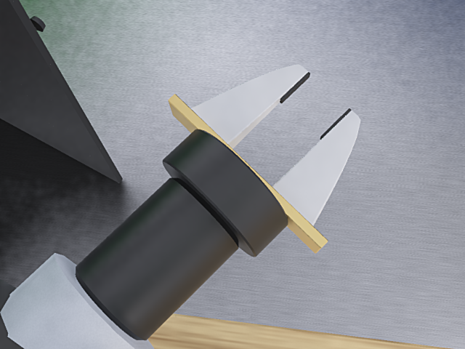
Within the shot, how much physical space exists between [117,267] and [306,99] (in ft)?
3.98

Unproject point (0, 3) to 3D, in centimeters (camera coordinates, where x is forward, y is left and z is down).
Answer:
(84.1, 34.1, -25.1)

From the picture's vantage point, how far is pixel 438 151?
1359 millimetres

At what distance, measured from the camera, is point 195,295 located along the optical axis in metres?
1.25

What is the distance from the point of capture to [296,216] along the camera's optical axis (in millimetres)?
305

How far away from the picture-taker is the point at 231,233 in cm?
30.0

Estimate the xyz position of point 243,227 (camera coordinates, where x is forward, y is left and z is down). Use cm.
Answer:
(28.7, -0.5, 2.7)

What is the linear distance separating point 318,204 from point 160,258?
0.297ft

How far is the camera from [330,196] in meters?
1.33

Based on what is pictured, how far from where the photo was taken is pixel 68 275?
0.929 feet

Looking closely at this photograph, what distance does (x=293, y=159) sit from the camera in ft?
4.52

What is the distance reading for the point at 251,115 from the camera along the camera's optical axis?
0.33 m

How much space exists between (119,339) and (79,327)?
0.064ft

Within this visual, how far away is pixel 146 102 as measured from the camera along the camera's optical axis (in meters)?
1.48

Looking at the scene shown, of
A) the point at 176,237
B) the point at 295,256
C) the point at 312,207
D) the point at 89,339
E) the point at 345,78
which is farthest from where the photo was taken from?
the point at 345,78

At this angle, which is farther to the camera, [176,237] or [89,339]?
[176,237]

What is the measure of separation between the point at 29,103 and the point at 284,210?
1031mm

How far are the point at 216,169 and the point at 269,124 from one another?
1.15 meters

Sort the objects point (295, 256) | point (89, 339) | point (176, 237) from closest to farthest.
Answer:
point (89, 339) → point (176, 237) → point (295, 256)

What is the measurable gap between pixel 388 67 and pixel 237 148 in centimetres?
44.6

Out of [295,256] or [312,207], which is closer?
[312,207]

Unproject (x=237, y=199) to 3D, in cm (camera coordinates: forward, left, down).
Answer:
(28.4, -0.3, 1.2)

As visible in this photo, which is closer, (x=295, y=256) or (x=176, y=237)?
(x=176, y=237)
